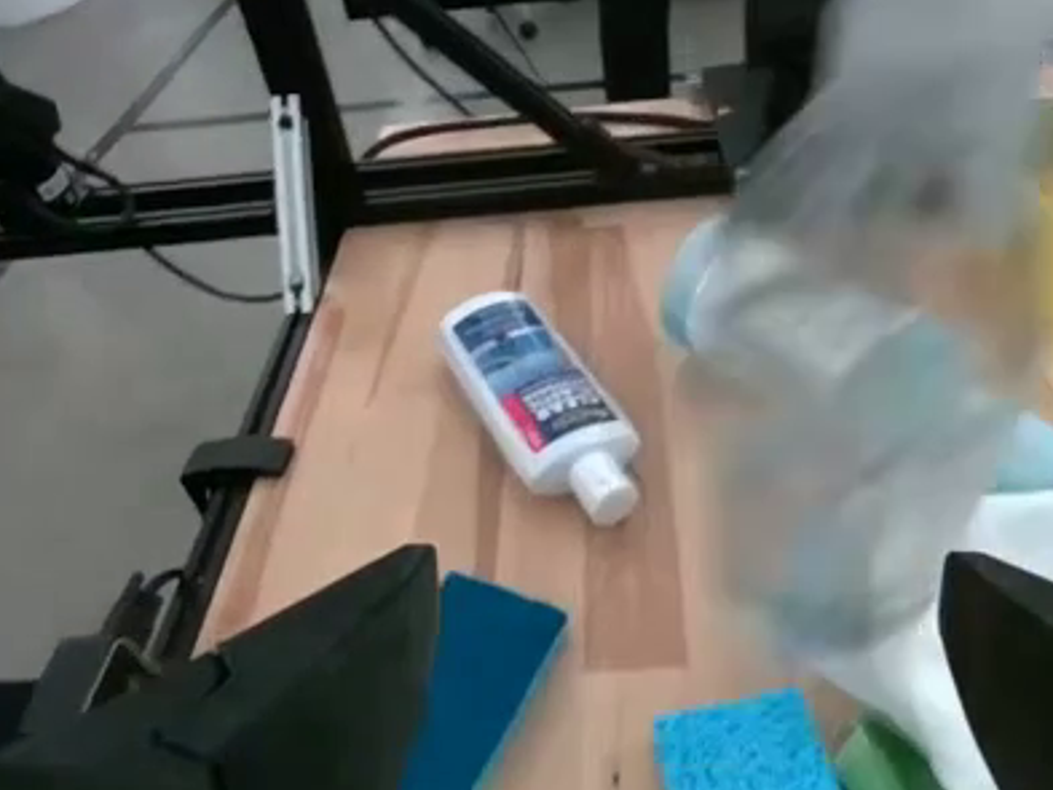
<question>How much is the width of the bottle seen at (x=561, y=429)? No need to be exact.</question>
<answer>0.06 metres</answer>
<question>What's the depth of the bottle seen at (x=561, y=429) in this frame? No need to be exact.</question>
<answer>0.45 metres</answer>
